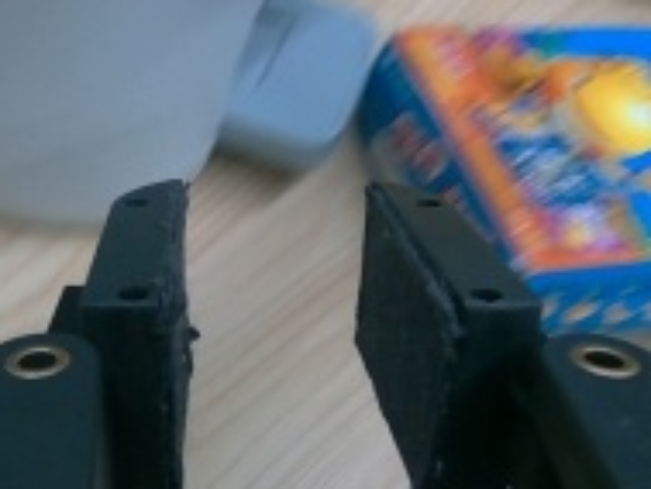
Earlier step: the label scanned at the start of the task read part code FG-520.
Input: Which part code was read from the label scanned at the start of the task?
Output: The part code read from the label was FG-520.
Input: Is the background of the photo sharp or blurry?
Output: Blurry and soft
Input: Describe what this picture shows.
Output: An open two-fingered gripper is held over a pale wood-grain surface, with a colourful box on the right and a whitish object and a blue-grey object at the upper left.
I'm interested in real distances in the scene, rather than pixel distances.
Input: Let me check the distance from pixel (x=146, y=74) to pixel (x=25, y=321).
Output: 7.3 cm.
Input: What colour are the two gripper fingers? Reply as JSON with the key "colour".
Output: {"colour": "black"}
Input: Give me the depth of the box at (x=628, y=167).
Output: 23.3 cm.
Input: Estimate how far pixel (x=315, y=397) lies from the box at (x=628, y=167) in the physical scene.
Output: 11.5 cm.
